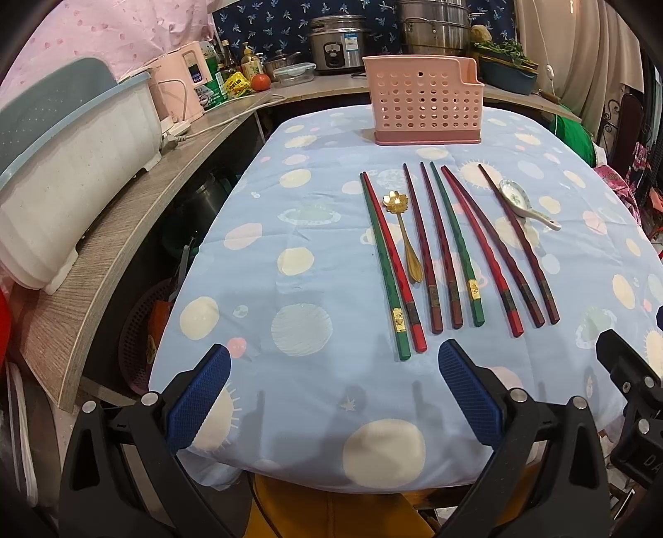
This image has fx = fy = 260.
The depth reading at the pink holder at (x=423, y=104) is 0.302 m.
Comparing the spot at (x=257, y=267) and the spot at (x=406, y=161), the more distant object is the spot at (x=406, y=161).
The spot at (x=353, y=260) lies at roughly 0.227 m from the camera.
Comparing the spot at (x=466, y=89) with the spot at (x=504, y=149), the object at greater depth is the spot at (x=504, y=149).
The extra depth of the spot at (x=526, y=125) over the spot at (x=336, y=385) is 0.235 m.
